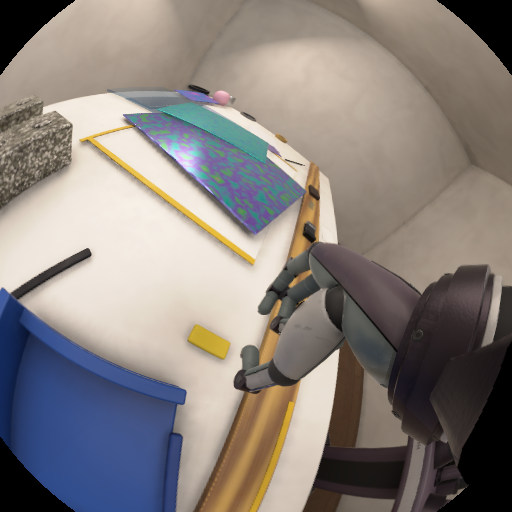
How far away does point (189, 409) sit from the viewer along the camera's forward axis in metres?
0.17

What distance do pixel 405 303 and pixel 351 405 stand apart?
1.88m

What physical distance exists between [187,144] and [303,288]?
0.53m

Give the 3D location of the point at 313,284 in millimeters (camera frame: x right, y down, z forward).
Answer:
(47, 23, 148)

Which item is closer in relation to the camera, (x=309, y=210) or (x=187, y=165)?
(x=187, y=165)

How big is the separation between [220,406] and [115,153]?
1.771ft

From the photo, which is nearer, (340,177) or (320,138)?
(320,138)

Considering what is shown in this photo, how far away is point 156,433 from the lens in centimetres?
12.0

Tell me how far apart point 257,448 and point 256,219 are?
1.418ft

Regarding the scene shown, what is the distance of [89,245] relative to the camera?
205mm

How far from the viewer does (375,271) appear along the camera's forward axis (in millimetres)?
70

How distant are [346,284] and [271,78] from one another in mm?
2637

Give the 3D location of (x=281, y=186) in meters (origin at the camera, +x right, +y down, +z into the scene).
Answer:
(0.089, -0.242, 0.624)

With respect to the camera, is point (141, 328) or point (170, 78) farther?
point (170, 78)

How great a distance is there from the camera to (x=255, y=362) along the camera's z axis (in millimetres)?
130

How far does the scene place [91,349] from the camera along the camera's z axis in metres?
0.14

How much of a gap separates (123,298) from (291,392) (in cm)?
28.4

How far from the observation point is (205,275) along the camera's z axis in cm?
30.2

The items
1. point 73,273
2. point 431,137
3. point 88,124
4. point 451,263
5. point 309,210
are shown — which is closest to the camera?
point 73,273

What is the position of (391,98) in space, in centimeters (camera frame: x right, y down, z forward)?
(160.3, -186.3, 124.8)

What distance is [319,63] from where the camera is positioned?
1.28 metres

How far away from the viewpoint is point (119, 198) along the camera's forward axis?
275 mm

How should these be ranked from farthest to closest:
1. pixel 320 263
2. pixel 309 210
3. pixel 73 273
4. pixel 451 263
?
pixel 451 263
pixel 309 210
pixel 73 273
pixel 320 263
